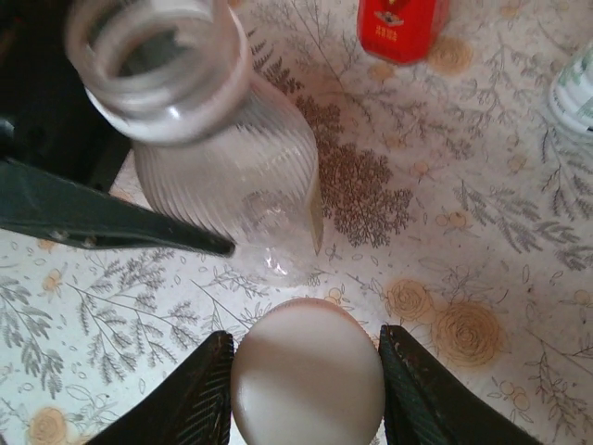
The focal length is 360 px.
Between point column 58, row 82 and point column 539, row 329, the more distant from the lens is point column 539, row 329.
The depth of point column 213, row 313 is 10.1 in.
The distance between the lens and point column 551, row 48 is 11.2 in.
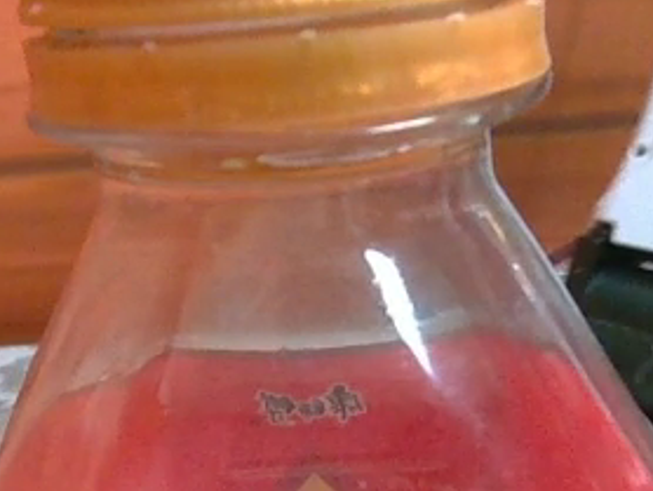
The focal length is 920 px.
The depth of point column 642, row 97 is 28.2 in.
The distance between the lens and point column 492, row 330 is 2.8 in.
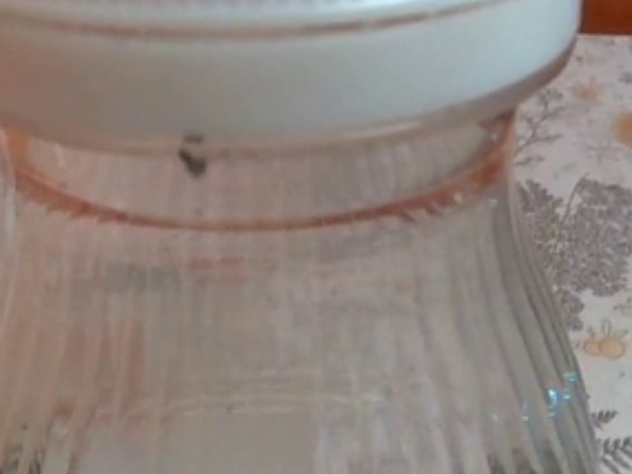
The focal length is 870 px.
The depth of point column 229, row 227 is 2.5 in.
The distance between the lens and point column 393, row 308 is 2.6 in.
